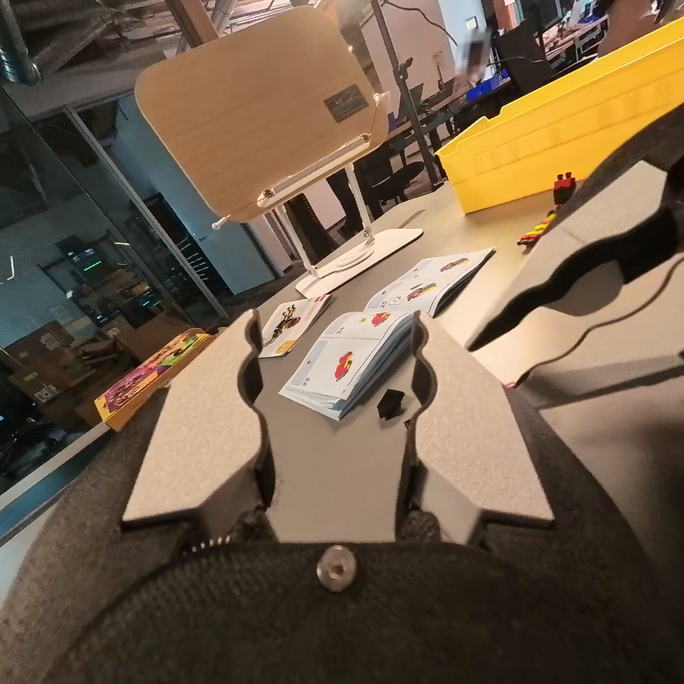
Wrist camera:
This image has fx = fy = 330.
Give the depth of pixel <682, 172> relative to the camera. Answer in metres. 0.13
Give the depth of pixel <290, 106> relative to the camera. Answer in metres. 0.51
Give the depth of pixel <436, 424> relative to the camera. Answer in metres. 0.08
